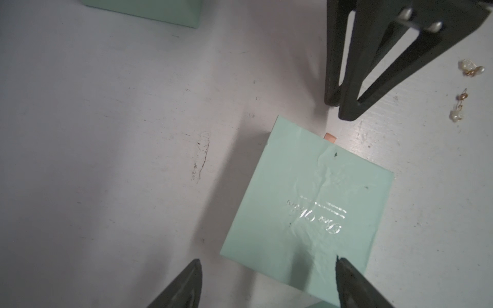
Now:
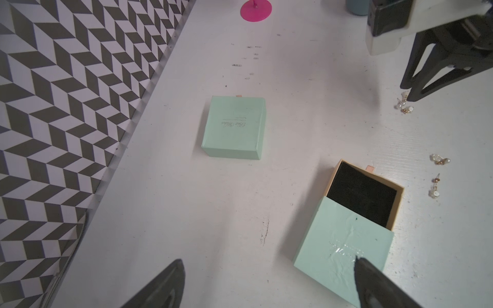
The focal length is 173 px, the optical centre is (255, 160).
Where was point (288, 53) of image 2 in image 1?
out of view
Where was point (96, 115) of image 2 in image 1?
out of view
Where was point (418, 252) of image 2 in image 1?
[427, 194]
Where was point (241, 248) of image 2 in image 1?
[152, 187]
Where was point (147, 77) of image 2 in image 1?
out of view
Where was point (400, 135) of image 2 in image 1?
hidden
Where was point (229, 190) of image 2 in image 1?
[133, 80]
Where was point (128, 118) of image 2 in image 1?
out of view
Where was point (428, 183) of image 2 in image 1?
[451, 101]
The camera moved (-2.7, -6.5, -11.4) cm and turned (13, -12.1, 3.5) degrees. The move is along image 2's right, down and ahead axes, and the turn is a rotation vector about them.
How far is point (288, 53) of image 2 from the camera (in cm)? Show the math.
Same point in image 1: out of view, so can't triangulate
Depth ≈ 35.2 cm
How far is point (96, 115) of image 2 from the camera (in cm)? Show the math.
Same point in image 1: out of view, so can't triangulate
Depth ≈ 30.2 cm
